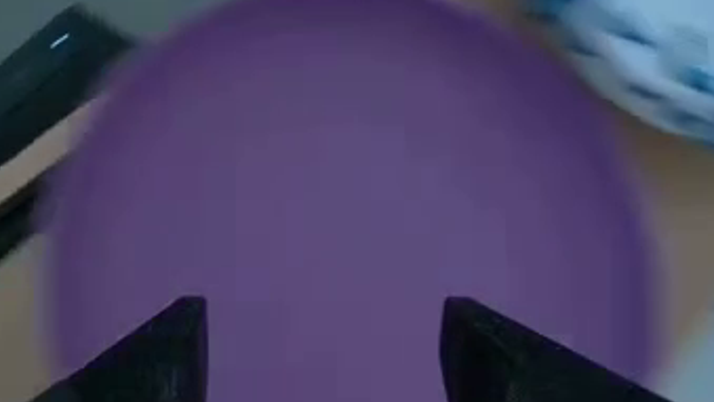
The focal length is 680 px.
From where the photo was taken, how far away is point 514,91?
0.809 feet

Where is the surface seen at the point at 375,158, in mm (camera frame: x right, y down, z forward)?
(6, -14, 233)

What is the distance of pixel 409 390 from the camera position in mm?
213

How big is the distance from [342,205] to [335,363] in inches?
2.01

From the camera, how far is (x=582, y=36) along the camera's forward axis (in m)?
0.237

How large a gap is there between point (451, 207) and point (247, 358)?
0.285ft

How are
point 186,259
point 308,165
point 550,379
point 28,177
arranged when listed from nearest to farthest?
point 550,379, point 186,259, point 308,165, point 28,177

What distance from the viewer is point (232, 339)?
0.198m

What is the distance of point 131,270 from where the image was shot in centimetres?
19.4

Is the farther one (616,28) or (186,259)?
(616,28)

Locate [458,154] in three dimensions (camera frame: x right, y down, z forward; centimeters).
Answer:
(3.4, -1.6, 24.2)

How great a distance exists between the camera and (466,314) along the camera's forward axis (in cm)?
10.0

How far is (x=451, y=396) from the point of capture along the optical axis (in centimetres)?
10.3

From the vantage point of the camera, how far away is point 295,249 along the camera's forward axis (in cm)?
21.6

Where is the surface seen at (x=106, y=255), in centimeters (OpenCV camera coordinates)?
(-7.4, 1.6, 19.3)

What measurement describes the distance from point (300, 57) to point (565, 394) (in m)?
0.171

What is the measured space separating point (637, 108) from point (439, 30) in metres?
0.073

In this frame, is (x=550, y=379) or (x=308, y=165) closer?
(x=550, y=379)

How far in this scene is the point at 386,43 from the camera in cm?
23.8

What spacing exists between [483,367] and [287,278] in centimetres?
12.6

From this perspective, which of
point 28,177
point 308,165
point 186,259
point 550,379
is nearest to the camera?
point 550,379

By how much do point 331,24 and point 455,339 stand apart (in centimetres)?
15.4

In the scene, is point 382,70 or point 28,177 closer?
point 382,70
